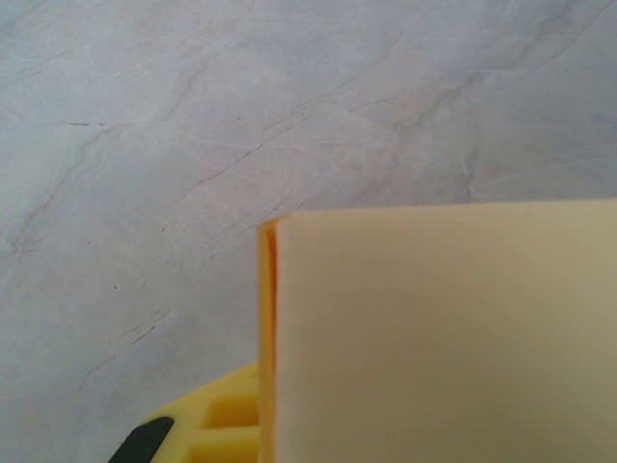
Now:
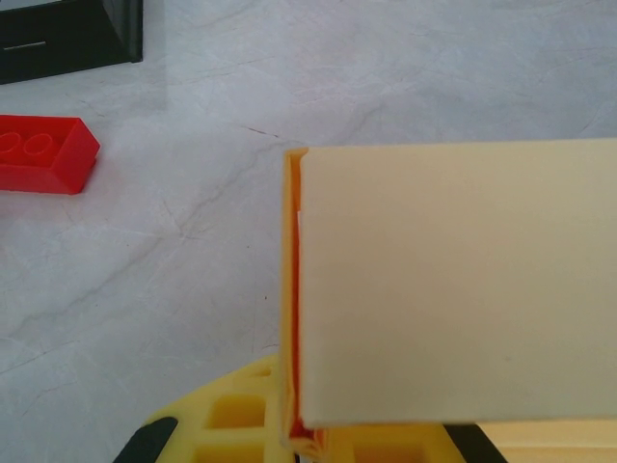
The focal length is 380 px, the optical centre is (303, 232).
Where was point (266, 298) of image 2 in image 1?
[116, 287]
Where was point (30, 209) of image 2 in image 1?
out of view
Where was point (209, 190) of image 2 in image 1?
[39, 197]
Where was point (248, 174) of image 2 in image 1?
[77, 170]
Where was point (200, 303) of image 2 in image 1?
[47, 314]
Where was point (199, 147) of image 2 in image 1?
[19, 156]
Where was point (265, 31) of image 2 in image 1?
[72, 18]
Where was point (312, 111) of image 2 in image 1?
[135, 89]
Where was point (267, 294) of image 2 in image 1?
[116, 283]
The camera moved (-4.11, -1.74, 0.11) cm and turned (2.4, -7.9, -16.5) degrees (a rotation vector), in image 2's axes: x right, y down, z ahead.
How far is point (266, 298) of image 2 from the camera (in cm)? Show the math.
Match in image 1: (116, 287)
Lens distortion: small
Corrected for the turn = (116, 287) rotated by (-2.4, 7.9, 16.5) degrees = (167, 254)
Parallax in x = 167 - 266 = -99 px
Pixels from centre = 167 - 303 = -136 px
Depth = (focal length · move right - pixels from centre · move ahead) / parallax = (380 · (-4.11) - (-136) · 0.11) / (-99) = (-1561.8 - (-14.96)) / (-99) = -1546.84 / (-99) = 15.6 cm
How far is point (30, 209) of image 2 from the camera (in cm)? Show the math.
Match in image 1: out of view, so can't triangulate
Depth by eye ≈ 18.1 cm
